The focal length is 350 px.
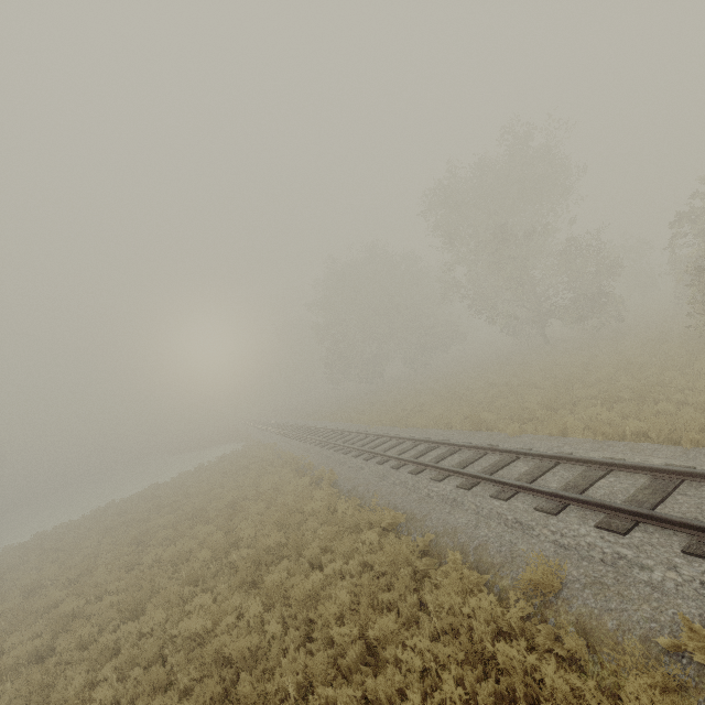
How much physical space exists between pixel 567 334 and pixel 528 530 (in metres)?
30.2

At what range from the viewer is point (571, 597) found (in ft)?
16.9

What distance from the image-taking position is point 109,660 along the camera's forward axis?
7941mm

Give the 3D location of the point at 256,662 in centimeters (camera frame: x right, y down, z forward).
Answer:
(-184, 592, 673)

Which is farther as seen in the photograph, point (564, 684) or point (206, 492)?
point (206, 492)

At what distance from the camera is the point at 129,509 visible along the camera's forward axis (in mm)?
23484

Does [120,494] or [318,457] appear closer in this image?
[318,457]

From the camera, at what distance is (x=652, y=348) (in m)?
17.1

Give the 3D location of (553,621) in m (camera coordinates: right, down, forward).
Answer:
(2.91, 3.89, 5.09)

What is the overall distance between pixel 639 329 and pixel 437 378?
15390mm

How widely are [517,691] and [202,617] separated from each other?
640 centimetres

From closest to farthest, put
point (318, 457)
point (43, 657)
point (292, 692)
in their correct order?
1. point (292, 692)
2. point (43, 657)
3. point (318, 457)

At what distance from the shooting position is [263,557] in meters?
10.3

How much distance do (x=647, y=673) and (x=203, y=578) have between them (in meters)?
10.3

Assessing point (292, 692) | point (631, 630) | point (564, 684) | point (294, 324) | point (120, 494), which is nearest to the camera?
point (564, 684)

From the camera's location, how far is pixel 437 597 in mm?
6098

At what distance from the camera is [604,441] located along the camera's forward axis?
9.44m

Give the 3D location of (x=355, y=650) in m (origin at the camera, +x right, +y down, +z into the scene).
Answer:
(0.05, 4.87, 5.77)

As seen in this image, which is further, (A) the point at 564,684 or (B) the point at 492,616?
(B) the point at 492,616

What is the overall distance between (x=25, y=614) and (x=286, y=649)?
1108cm

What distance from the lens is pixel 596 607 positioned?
4852 mm
